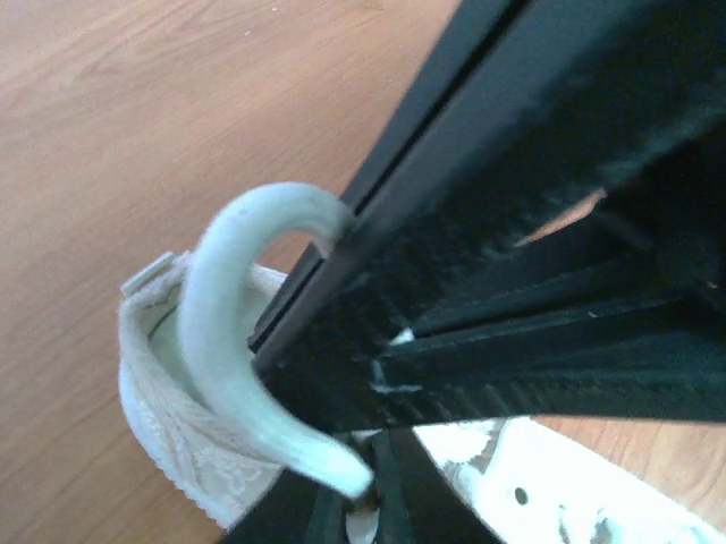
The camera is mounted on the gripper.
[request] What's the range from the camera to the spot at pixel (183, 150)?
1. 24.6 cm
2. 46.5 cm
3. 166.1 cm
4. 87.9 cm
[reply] 1. 24.6 cm
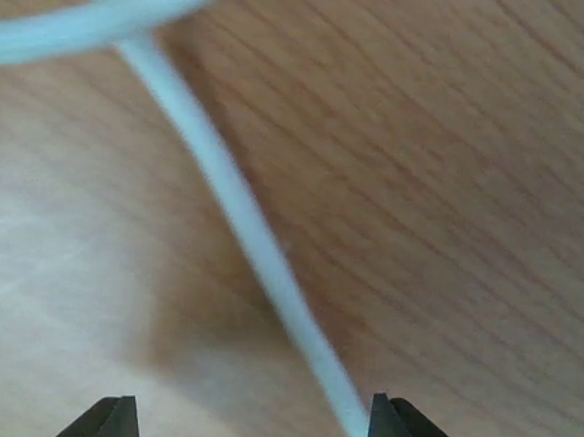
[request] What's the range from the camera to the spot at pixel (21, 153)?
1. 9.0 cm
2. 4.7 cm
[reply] 1. 9.0 cm
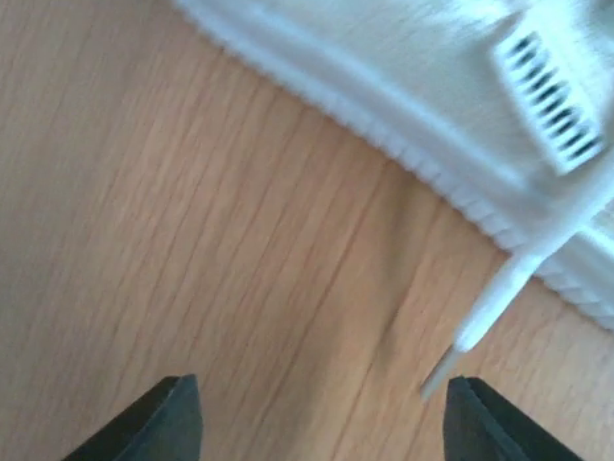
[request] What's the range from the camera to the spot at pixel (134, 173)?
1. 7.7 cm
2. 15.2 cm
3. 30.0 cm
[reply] 2. 15.2 cm
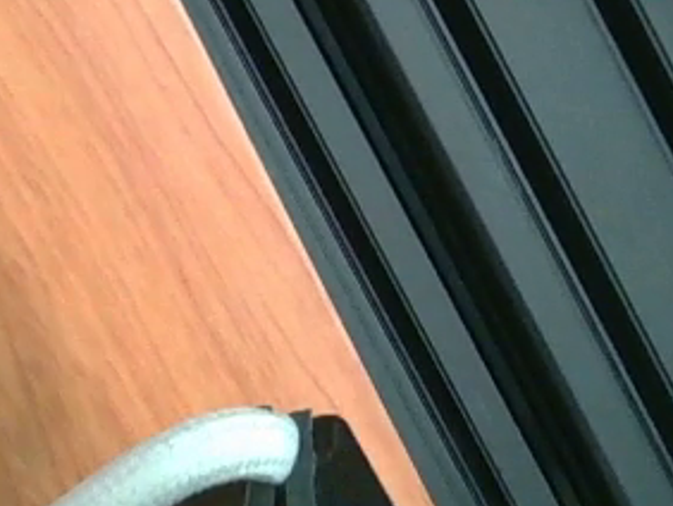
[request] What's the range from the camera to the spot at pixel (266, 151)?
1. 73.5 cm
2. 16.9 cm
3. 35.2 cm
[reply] 2. 16.9 cm
